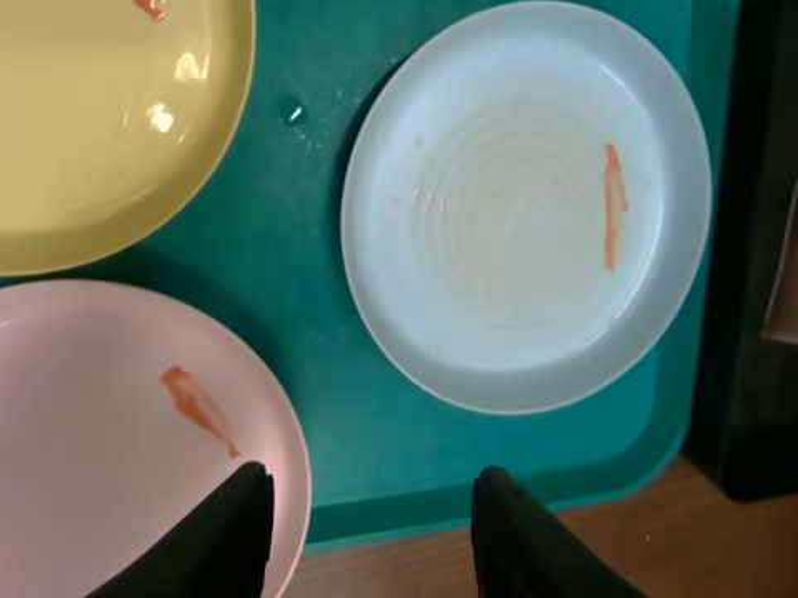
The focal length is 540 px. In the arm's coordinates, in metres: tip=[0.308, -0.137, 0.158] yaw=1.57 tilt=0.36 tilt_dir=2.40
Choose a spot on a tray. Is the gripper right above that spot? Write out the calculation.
Tray: pixel (244, 257)
Going straight down, the gripper lands at: (285, 307)
Offset right in the image ~ -0.017 m
Offset up in the image ~ 0.024 m
Image right, in the arm's axes = (cos(yaw), sin(yaw)) = (cos(1.57), sin(1.57)) = (0.001, 1.000)
Image up, in the arm's axes = (-sin(yaw), cos(yaw)) = (-1.000, 0.001)
Move = offset right * image right + offset up * image up = -0.017 * (0.001, 1.000) + 0.024 * (-1.000, 0.001) = (-0.024, -0.017) m
Goal = tip + move = (0.308, -0.137) + (-0.024, -0.017) = (0.284, -0.154) m
Length of the move = sqrt((-0.024)**2 + (-0.017)**2) = 0.029 m
Lined up (within 0.02 m)? 0.029 >= 0.02, so no
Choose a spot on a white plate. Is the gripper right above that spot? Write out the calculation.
White plate: pixel (535, 90)
Going straight down, the gripper lands at: (285, 307)
Offset right in the image ~ 0.117 m
Offset up in the image ~ 0.099 m
Image right, in the arm's axes = (cos(yaw), sin(yaw)) = (cos(1.57), sin(1.57)) = (0.001, 1.000)
Image up, in the arm's axes = (-sin(yaw), cos(yaw)) = (-1.000, 0.001)
Move = offset right * image right + offset up * image up = 0.117 * (0.001, 1.000) + 0.099 * (-1.000, 0.001) = (-0.099, 0.117) m
Goal = tip + move = (0.308, -0.137) + (-0.099, 0.117) = (0.209, -0.020) m
Length of the move = sqrt((-0.099)**2 + 0.117**2) = 0.153 m
Lined up (within 0.02 m)? 0.153 >= 0.02, so no
